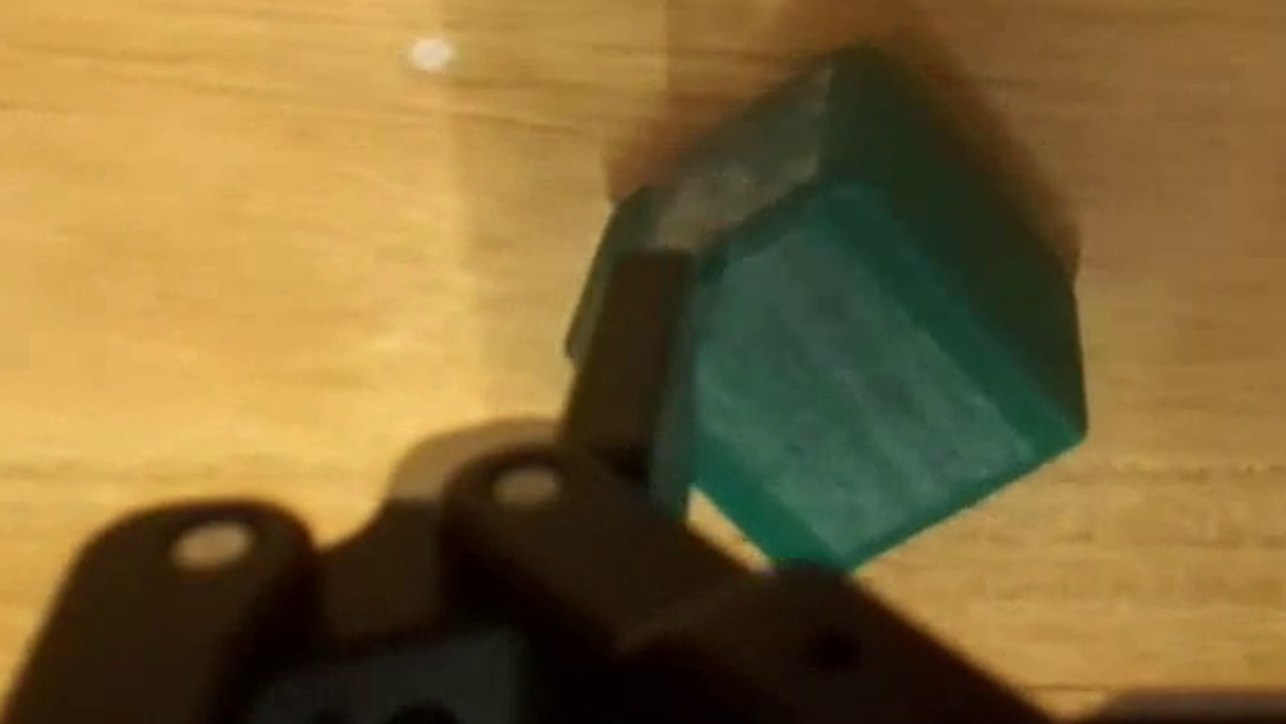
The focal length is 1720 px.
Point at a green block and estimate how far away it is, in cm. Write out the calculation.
Location: (867, 373)
Edge pixels: (692, 145), (976, 497)
Size in pixels = sqrt((976 - 692)**2 + (497 - 145)**2) = 452 px
True size ~ 4.7 cm
Depth = focal length * true size / size in pixels = 1720 * 4.7 / 452 = 17.9 cm
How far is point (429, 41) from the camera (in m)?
0.18
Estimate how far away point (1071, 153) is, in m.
0.19
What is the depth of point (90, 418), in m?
0.21
